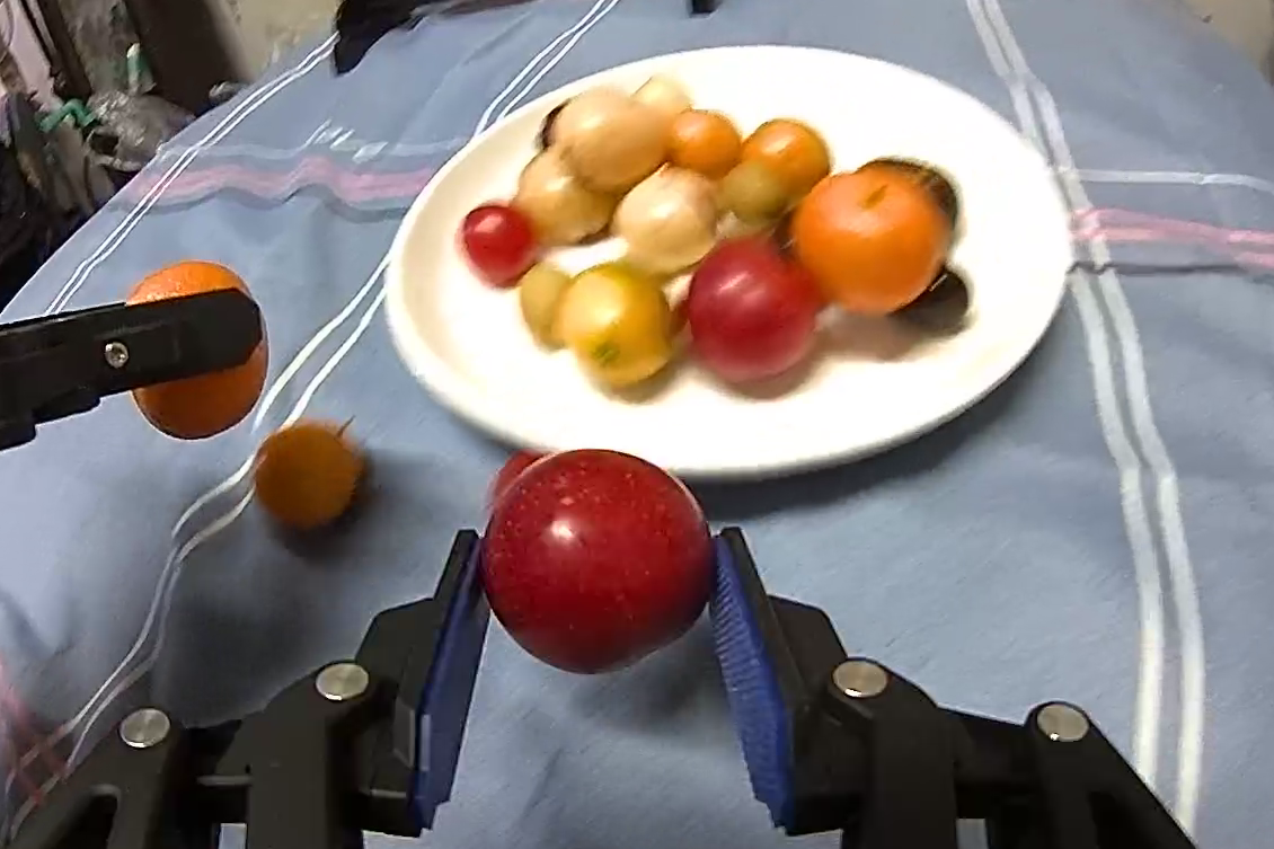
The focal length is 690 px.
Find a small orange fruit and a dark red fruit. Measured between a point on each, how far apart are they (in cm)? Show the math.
Small orange fruit: pixel (308, 475), depth: about 20.4 cm
Dark red fruit: pixel (598, 560), depth: about 10.3 cm
Gap across the image: about 9.3 cm
Depth gap = 20.4 - 10.3 = 10.1 cm
Distance = sqrt(gap across the image^2 + depth gap^2) = sqrt(9.3^2 + 10.1^2) = 13.7 cm
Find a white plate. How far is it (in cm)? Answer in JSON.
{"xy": [1007, 359], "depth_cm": 16.7}
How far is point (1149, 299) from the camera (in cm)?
19.9
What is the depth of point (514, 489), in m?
0.115
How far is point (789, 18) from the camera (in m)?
0.434
